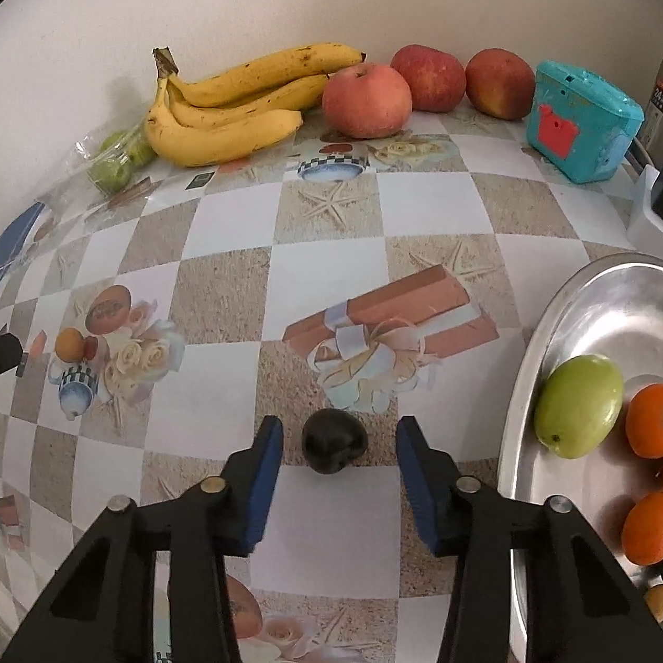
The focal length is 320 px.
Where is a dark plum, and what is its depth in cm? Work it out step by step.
Position in the image: (334, 447)
Edges: (313, 412), (349, 464)
Size in the image = sqrt((349 - 313)^2 + (464 - 412)^2) = 63 px
True size ≈ 2.5 cm
Depth = focal length * true size / size in the image = 320 * 2.5 / 63 = 12.7 cm
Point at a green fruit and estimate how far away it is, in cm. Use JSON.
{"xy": [579, 413], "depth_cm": 9.4}
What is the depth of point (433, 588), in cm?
10.3
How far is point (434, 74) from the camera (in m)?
0.199
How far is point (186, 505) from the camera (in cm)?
6.6
